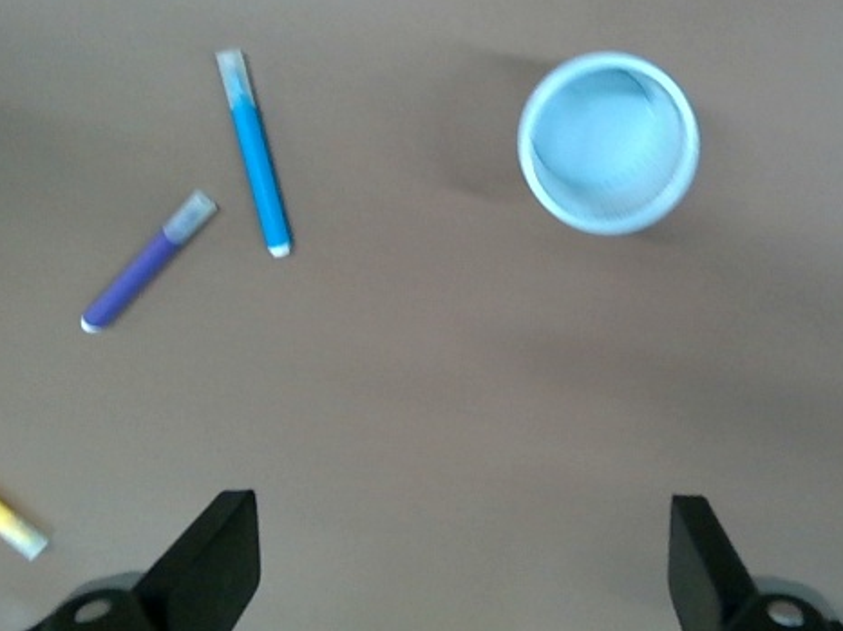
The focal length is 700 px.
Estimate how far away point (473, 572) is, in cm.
55.2
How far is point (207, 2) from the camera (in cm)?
43.1
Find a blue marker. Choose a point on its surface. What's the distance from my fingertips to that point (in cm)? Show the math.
Where the fingertips would meet: pixel (472, 512), depth ~ 16.4 cm
Blue marker: pixel (230, 60), depth ~ 43.7 cm
Ahead = object depth - fingertip depth = 43.7 - 16.4 = 27.3 cm
Right of the fingertips ~ -16.9 cm
Down from the fingertips ~ -18.3 cm
Total distance = sqrt(ahead**2 + right**2 + down**2) = sqrt(27.3**2 + (-16.9)**2 + (-18.3)**2) = 37.0 cm
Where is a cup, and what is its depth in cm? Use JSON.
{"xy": [608, 132], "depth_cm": 44.8}
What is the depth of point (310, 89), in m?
0.45
